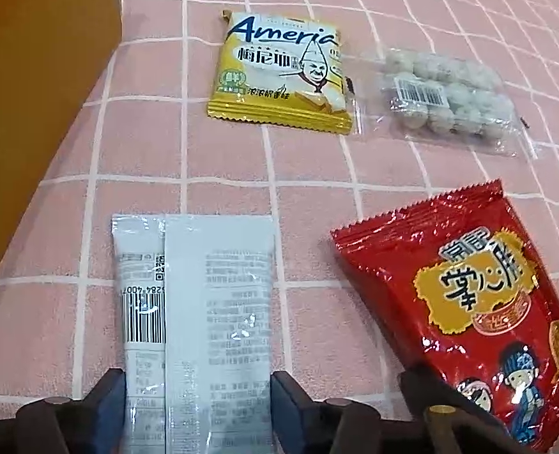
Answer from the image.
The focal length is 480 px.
Roughly how much farther back than the surface at (319, 343) is the surface at (540, 140)?
A) 8.8 cm
B) 14.4 cm
Answer: A
How far does the camera sit from the surface at (503, 12)?
A) 68.3 cm
B) 8.4 cm
C) 34.0 cm
D) 16.9 cm
Answer: C
Tell me how far into the scene the surface at (108, 52) sits, measured from the camera.
A) 22.2 cm
B) 5.0 cm
C) 10.5 cm
D) 2.4 cm
Answer: A
Which is at a greater distance from the camera, the surface at (524, 271) or the surface at (520, 52)?
A) the surface at (524, 271)
B) the surface at (520, 52)
Answer: B
Depth reading at the surface at (550, 434)?
A) 10.8 cm
B) 15.6 cm
Answer: B
